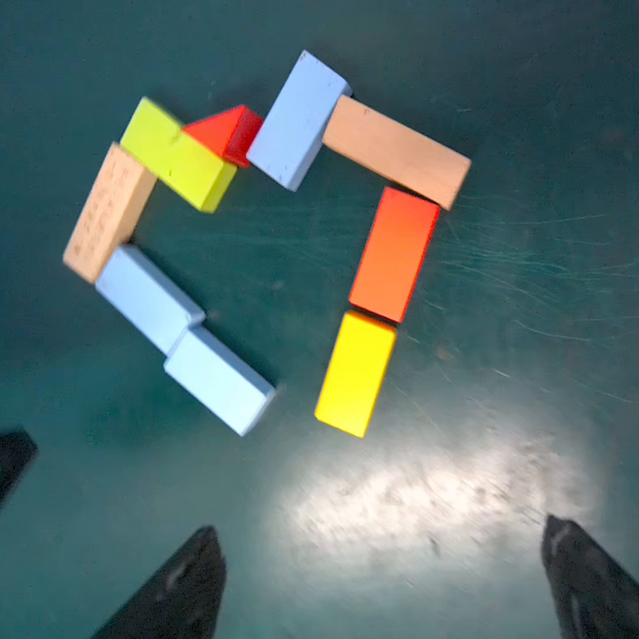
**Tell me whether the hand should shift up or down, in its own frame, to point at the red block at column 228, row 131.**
Up.

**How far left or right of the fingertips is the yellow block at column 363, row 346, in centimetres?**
1.2 cm left.

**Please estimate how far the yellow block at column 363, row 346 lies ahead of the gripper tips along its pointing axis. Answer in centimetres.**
Approx. 13.6 cm.

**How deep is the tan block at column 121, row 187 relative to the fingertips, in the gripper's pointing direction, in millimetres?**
Approx. 187 mm.

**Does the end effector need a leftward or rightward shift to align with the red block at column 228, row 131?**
Left.

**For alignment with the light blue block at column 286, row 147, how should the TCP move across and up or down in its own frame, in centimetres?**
5.3 cm left, 7.3 cm up.

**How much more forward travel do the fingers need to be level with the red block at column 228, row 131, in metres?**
Approx. 0.177 m.

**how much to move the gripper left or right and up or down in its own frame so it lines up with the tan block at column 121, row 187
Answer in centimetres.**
15.3 cm left, 5.2 cm up.

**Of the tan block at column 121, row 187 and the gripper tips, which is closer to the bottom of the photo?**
The gripper tips.

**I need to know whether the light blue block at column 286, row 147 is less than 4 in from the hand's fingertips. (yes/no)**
No.

